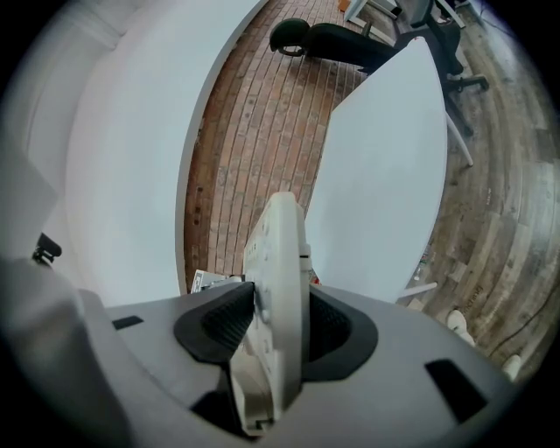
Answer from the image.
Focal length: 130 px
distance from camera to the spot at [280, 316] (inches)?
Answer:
2.7 in
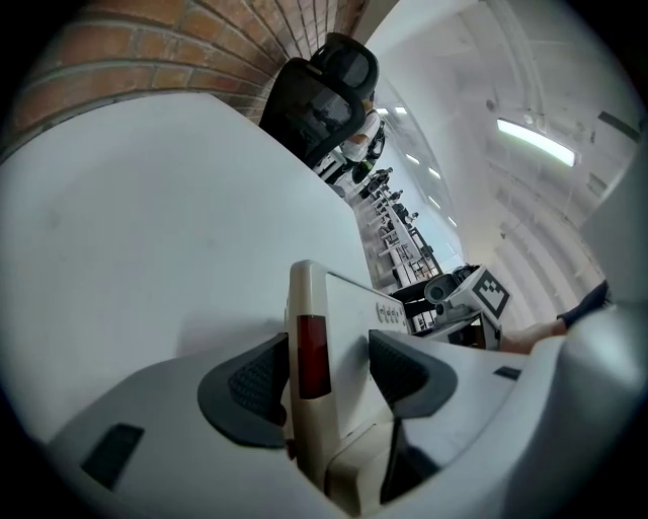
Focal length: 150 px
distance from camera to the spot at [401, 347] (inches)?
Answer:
2.4 in
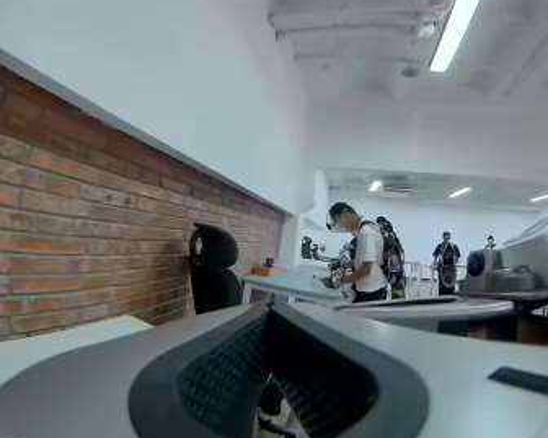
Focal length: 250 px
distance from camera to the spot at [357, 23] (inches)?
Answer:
58.3 in
